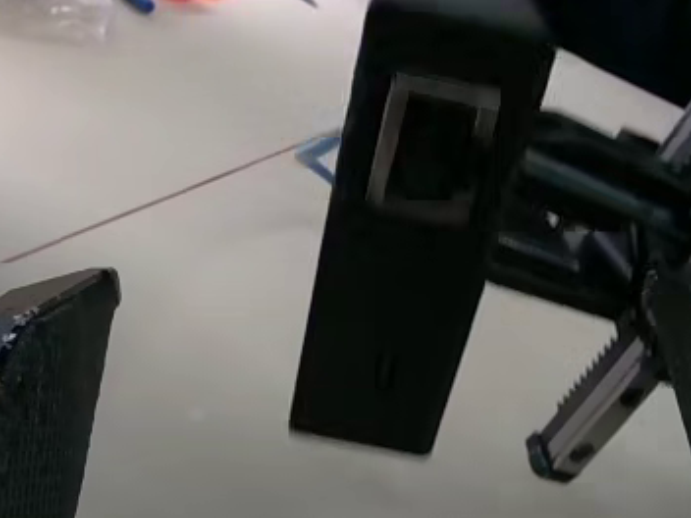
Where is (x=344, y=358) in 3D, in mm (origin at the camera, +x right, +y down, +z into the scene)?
(0, 17, 132)

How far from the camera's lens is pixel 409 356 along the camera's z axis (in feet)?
0.427

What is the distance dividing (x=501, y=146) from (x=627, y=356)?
0.309 feet

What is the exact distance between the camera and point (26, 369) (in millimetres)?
72

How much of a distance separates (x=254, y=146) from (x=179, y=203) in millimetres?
70

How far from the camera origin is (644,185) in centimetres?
17.0

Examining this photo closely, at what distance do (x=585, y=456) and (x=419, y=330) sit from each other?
11.2cm

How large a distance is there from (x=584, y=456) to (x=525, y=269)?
0.070 metres

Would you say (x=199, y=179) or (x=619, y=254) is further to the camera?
(x=199, y=179)

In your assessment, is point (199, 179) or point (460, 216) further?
point (199, 179)

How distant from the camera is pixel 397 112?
0.107 meters

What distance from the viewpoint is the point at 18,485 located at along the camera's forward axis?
7.0 cm

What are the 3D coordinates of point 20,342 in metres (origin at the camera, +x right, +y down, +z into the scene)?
(-0.031, 0.008, 0.072)

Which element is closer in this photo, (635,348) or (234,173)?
(635,348)

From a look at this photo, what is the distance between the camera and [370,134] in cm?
10.9

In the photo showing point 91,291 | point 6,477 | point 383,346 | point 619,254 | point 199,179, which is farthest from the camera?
point 199,179

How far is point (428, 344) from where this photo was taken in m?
0.128

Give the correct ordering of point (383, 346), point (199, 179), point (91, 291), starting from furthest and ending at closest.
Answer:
point (199, 179)
point (383, 346)
point (91, 291)

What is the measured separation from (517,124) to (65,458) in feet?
0.234

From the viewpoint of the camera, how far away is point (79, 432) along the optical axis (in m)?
0.087

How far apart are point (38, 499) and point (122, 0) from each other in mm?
446

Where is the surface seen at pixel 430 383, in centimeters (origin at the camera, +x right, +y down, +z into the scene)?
(1.5, 2.1, 13.5)

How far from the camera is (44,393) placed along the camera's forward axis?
7.7 centimetres
